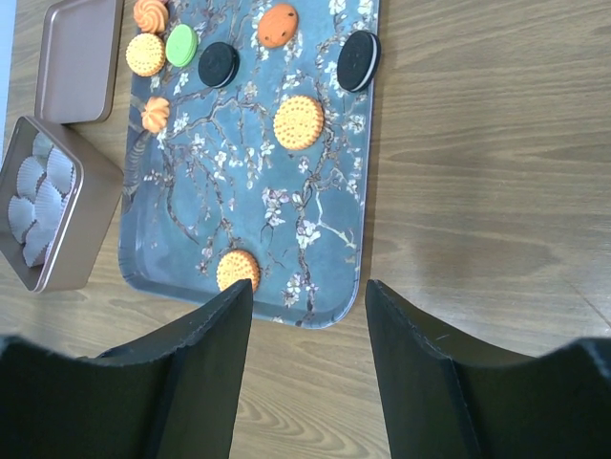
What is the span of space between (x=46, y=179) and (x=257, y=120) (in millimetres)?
358

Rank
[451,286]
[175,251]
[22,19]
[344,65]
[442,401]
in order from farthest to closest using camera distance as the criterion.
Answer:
1. [22,19]
2. [175,251]
3. [344,65]
4. [451,286]
5. [442,401]

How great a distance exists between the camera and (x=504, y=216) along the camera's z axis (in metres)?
0.26

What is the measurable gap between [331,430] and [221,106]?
1.084ft

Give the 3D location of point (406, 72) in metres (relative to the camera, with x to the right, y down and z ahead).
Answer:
(0.079, -0.130, 0.302)

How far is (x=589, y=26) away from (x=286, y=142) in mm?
231

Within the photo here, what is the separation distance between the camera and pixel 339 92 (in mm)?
325

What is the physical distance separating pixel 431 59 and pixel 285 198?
0.17 metres

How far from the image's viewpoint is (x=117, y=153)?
48.6cm

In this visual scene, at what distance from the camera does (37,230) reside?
0.53m

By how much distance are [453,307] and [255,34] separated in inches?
12.41

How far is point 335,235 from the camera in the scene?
0.32m

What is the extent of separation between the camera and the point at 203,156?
0.40m

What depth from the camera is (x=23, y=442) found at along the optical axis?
0.04 meters

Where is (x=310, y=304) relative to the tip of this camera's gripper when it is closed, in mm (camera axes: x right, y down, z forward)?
(2, 47, 182)

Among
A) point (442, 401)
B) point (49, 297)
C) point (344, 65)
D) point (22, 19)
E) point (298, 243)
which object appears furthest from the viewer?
point (22, 19)

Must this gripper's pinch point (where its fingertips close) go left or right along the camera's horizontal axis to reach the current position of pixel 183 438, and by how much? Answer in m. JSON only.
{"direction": "left", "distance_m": 0.023}

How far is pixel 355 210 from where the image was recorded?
314 mm

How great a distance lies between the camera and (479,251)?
27.0cm

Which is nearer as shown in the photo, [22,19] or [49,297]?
[49,297]

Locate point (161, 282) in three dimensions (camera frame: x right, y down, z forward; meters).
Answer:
(-0.170, 0.058, 0.427)

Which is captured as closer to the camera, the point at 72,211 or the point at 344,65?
the point at 344,65

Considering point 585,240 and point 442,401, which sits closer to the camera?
point 442,401

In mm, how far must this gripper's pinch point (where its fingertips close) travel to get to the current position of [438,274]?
168

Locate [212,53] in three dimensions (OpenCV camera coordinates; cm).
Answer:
(-10.0, -18.5, 38.3)

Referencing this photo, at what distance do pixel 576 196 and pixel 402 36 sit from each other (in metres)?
0.18

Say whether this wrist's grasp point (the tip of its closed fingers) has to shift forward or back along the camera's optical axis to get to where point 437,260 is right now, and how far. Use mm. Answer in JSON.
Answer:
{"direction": "forward", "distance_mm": 135}
